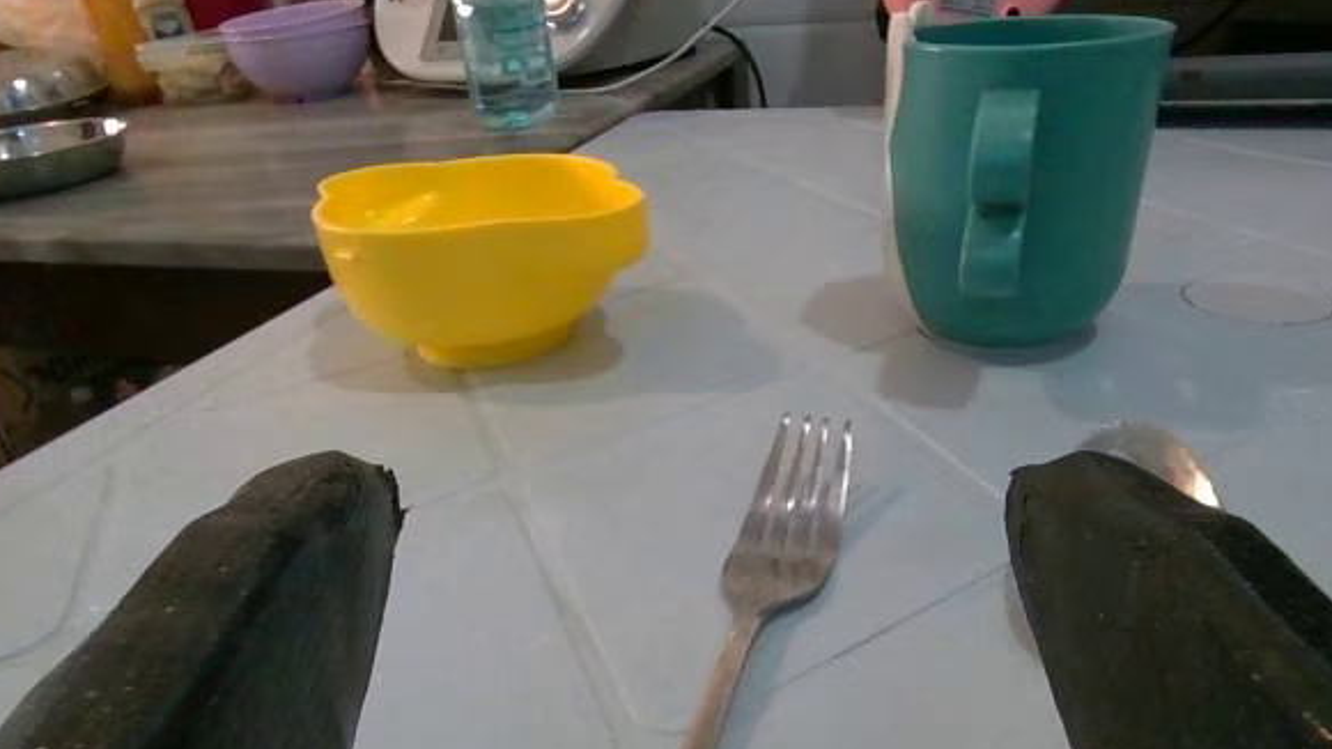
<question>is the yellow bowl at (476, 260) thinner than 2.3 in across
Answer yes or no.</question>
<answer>no</answer>
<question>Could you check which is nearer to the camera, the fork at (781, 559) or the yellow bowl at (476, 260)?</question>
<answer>the fork</answer>
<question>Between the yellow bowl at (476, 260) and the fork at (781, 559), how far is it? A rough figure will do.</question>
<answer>about 14 cm</answer>
